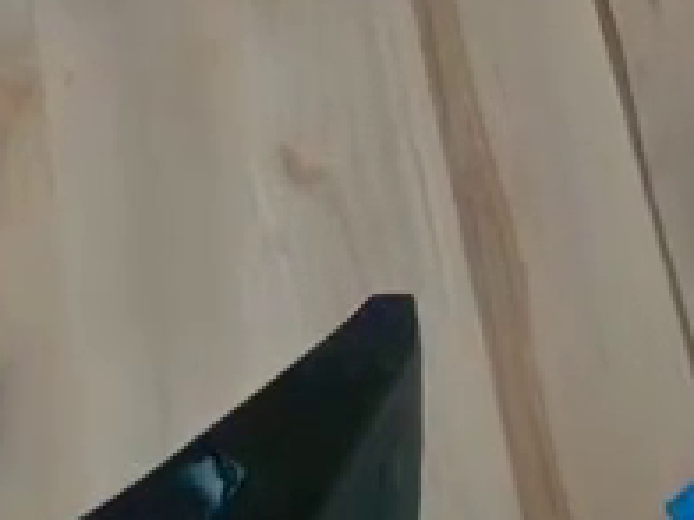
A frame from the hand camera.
1. Now find how far the surface at (5,224) is from the surface at (345,348). Use a full sentence.
The straight-line distance between the surface at (345,348) and the surface at (5,224) is 19.2 centimetres.
2. Looking at this photo, what's the depth of the surface at (129,433)? Use a full sentence.
The range from the camera to the surface at (129,433) is 25.7 centimetres.
3. distance from camera to the surface at (8,122)? Use a full sentence.
The distance between the lens and the surface at (8,122) is 27.4 centimetres.
4. how far away is the surface at (359,224) from the camera in this shot
Use a full sentence.
The depth of the surface at (359,224) is 26.3 centimetres.
5. Is the surface at (345,348) less than 6.2 centimetres from the camera?
no
6. If I'm looking through this camera, how far away is the surface at (154,185)? Use a full sentence.
The range from the camera to the surface at (154,185) is 26.9 centimetres.
7. Compute the depth of the surface at (54,185) in camera coordinates. Use a full sentence.
The distance between the lens and the surface at (54,185) is 27.0 centimetres.
8. What's the z-distance of the surface at (5,224) from the camera? Use a full sentence.
Looking through the camera, the surface at (5,224) is about 26.9 centimetres away.
